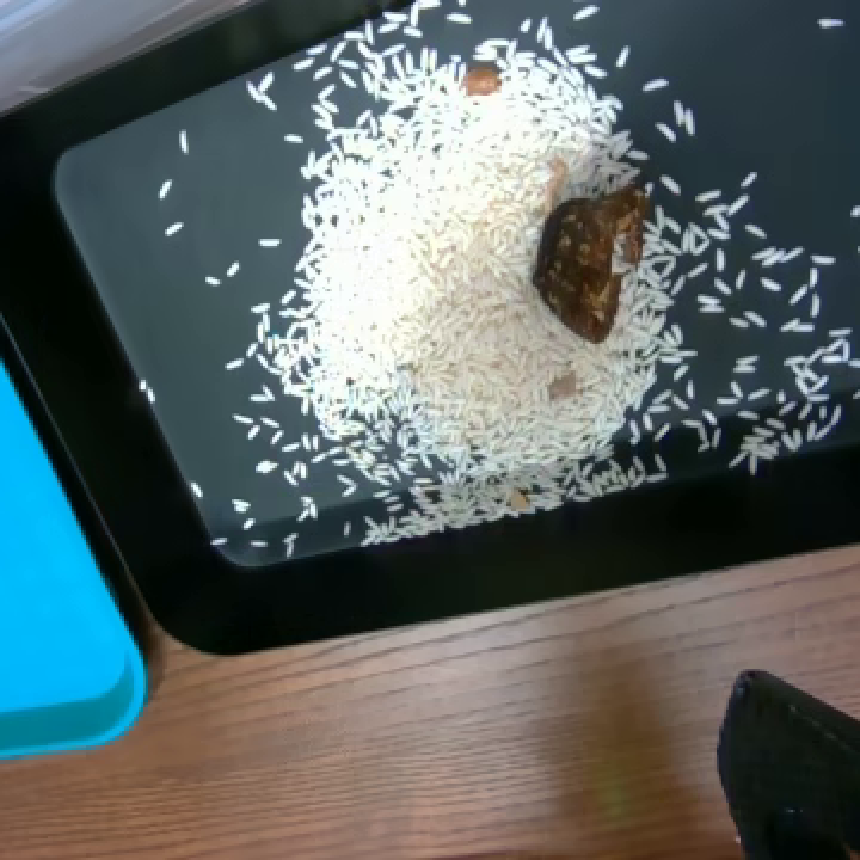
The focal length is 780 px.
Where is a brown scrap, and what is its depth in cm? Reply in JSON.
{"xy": [596, 228], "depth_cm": 21.2}
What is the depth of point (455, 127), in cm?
22.7
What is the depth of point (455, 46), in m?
0.219
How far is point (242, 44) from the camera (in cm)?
22.6
